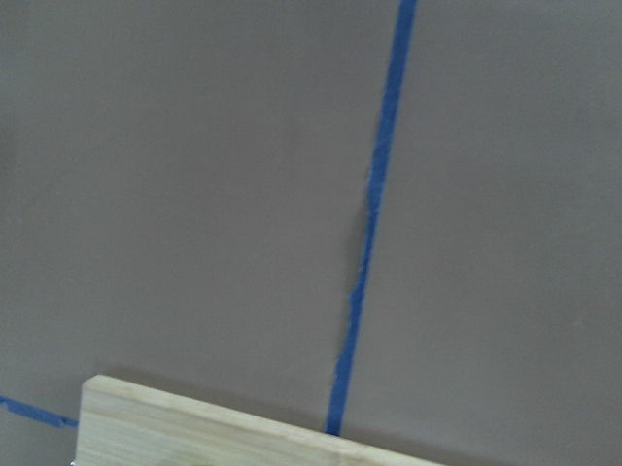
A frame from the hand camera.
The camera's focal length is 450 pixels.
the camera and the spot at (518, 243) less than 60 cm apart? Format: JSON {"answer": true}
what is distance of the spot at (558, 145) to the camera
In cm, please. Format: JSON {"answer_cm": 24.8}
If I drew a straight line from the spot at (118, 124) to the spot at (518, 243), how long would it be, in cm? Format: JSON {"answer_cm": 26.9}
